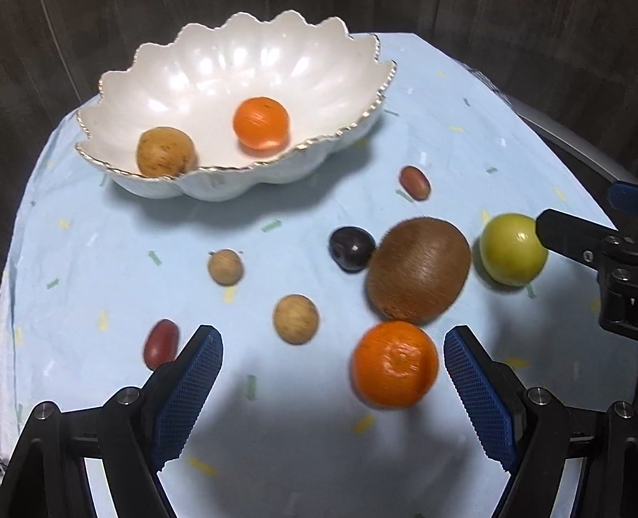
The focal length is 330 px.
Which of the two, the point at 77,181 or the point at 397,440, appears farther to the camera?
the point at 77,181

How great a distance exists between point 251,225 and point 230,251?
0.04m

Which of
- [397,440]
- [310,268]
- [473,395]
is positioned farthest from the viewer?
[310,268]

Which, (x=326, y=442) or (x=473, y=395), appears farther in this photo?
(x=326, y=442)

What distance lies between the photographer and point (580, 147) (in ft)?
1.21

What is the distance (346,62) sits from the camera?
0.936 feet

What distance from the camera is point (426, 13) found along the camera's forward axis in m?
0.39

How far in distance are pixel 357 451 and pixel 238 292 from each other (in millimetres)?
119

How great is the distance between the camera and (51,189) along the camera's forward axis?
254 millimetres

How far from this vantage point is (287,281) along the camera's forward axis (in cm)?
20.7

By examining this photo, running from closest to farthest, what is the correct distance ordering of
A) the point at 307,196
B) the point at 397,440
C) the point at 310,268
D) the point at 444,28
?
1. the point at 397,440
2. the point at 310,268
3. the point at 307,196
4. the point at 444,28

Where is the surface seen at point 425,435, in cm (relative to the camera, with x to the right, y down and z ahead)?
(5.6, 9.6, 15.3)

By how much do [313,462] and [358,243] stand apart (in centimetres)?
12.8

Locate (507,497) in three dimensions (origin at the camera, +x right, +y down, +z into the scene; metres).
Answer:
(0.035, 0.047, 0.043)

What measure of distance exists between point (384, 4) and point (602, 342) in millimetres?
555

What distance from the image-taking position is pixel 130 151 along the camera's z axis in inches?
9.80

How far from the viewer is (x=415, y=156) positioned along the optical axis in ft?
0.86

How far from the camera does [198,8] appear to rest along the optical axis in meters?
0.45

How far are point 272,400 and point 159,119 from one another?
290mm

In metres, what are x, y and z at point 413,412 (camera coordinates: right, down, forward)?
(0.051, 0.084, 0.160)

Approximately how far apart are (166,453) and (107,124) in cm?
29.2

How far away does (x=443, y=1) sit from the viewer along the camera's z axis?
0.35 m

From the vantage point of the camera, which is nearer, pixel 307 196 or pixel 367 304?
pixel 367 304
